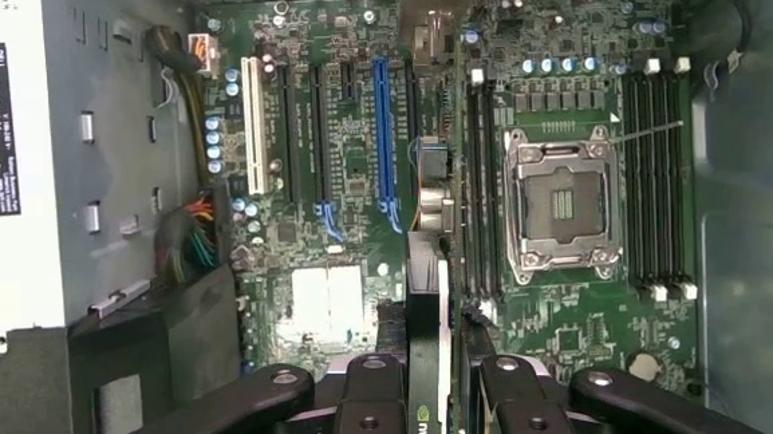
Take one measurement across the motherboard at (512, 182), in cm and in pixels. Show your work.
Actual size ≈ 30.5 cm
Endpoints: (229, 193), (688, 176)
Size in pixels = sqrt((688 - 229)^2 + (193 - 176)^2) = 459 px
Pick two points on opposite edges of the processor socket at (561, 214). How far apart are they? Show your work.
Actual size ≈ 8.3 cm
Endpoints: (558, 142), (564, 268)
Size in pixels = sqrt((564 - 558)^2 + (268 - 142)^2) = 126 px
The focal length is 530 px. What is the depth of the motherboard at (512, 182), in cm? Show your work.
Depth = focal length * actual size / size in pixels = 530 * 30.5 / 459 = 35.2 cm
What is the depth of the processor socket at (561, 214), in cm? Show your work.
Depth = focal length * actual size / size in pixels = 530 * 8.3 / 126 = 34.9 cm
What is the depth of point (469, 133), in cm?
34.6
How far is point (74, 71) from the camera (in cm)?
21.4
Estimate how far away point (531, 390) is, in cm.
9.7
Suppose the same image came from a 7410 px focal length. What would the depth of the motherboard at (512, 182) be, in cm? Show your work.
Depth = focal length * actual size / size in pixels = 7410 * 30.5 / 459 = 492.4 cm
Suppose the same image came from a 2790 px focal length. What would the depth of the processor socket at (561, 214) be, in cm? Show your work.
Depth = focal length * actual size / size in pixels = 2790 * 8.3 / 126 = 183.8 cm
